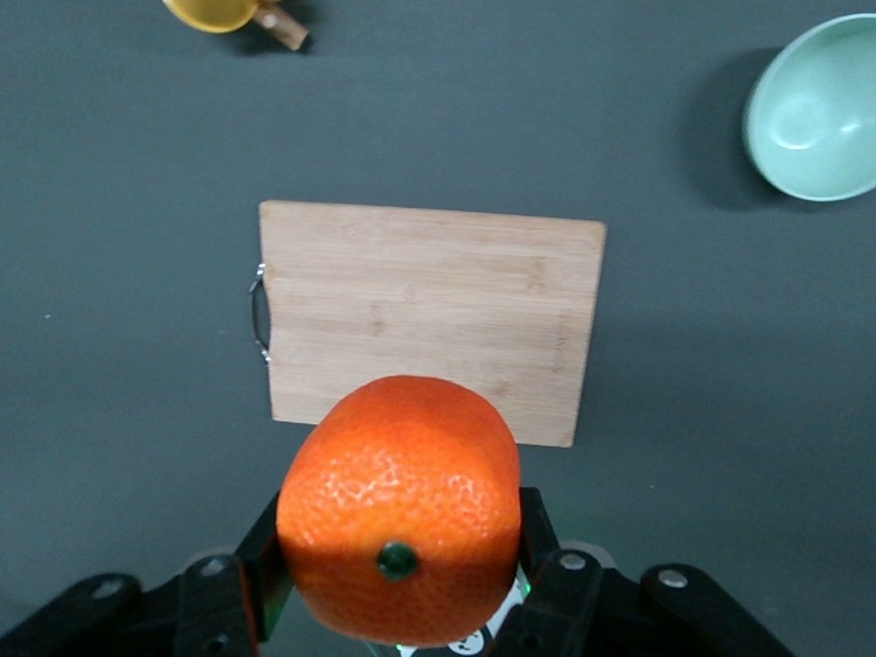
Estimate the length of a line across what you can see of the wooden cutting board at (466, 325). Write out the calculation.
True span ≈ 32.3 cm
Opposite edges: (270, 311), (588, 334)
Apparent span = √((588 - 270)² + (334 - 311)²) = 319 px
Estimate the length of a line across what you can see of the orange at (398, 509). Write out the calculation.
True span ≈ 6.0 cm
Opposite edges: (278, 499), (519, 519)
Apparent span = √((519 - 278)² + (519 - 499)²) = 242 px
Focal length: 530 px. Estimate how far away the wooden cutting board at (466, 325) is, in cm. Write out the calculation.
Distance from the camera = focal length · true span / apparent span = 530 · 32.3 / 319 = 53.7 cm
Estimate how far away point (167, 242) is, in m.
0.542
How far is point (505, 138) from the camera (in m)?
0.485
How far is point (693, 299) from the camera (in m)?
0.518
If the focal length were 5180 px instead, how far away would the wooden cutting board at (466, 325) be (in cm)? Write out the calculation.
Distance from the camera = focal length · true span / apparent span = 5180 · 32.3 / 319 = 524.5 cm
